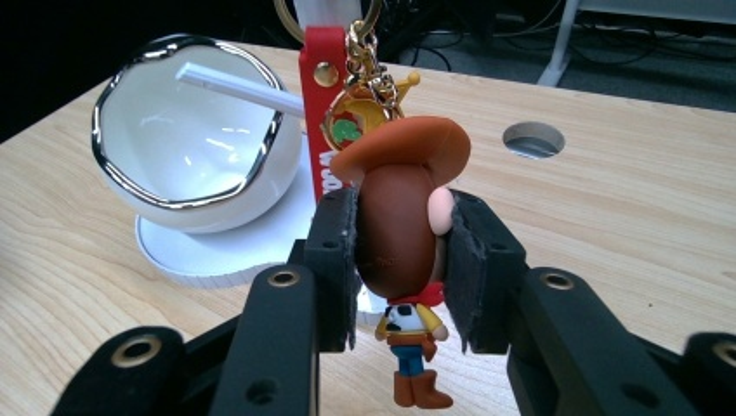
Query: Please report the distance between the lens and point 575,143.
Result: About 31.4 cm.
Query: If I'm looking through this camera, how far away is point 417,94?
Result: About 39.3 cm.
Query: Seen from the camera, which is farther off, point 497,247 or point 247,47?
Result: Point 247,47.
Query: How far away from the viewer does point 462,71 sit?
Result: About 160.0 cm.
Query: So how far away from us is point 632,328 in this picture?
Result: About 20.9 cm.
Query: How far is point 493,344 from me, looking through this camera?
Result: About 8.0 cm.
